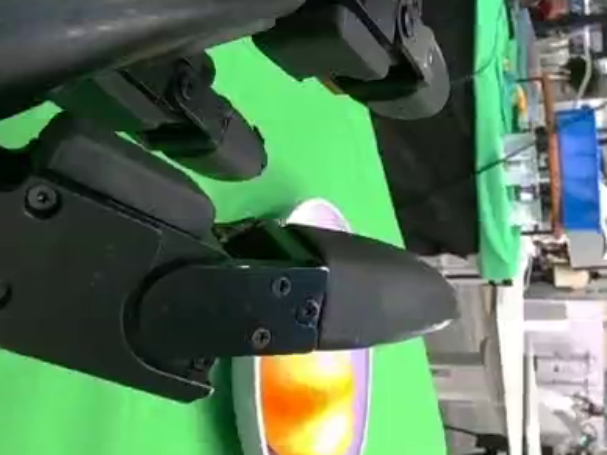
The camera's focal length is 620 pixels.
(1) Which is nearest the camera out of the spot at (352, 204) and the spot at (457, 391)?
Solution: The spot at (352, 204)
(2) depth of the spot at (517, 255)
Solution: 1215 millimetres
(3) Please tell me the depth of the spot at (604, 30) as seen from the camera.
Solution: 2309 millimetres
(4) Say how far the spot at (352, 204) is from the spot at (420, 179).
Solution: 611 millimetres
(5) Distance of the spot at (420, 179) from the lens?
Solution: 1137 millimetres
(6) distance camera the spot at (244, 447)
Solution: 319 millimetres
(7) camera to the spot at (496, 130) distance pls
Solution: 1065 millimetres
